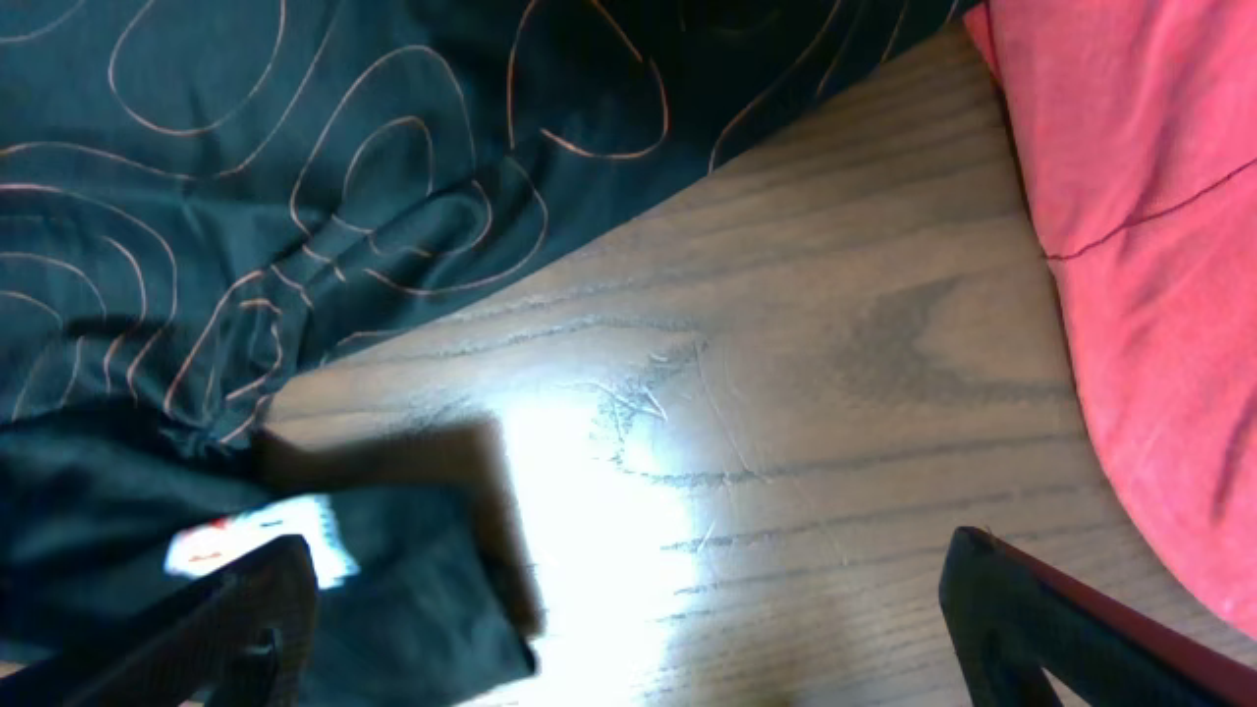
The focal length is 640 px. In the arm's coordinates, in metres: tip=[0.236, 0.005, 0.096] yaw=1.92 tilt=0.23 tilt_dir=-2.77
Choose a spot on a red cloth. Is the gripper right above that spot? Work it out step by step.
Red cloth: pixel (1128, 71)
Going straight down, the gripper lands at: (626, 391)
Gap right in the image: about 0.132 m
Gap up in the image: about 0.093 m
Image right, in the arm's axes = (cos(yaw), sin(yaw)) = (cos(1.92), sin(1.92)) = (-0.342, 0.940)
Image up, in the arm's axes = (-sin(yaw), cos(yaw)) = (-0.940, -0.342)
Move = gap right * image right + gap up * image up = 0.132 * (-0.342, 0.940) + 0.093 * (-0.940, -0.342) = (-0.133, 0.092) m
Target = tip + move = (0.236, 0.005) + (-0.133, 0.092) = (0.103, 0.097) m
Length of the move = sqrt((-0.133)^2 + 0.092^2) = 0.162 m
Lined up (within 0.02 m)? 0.162 >= 0.02, so no
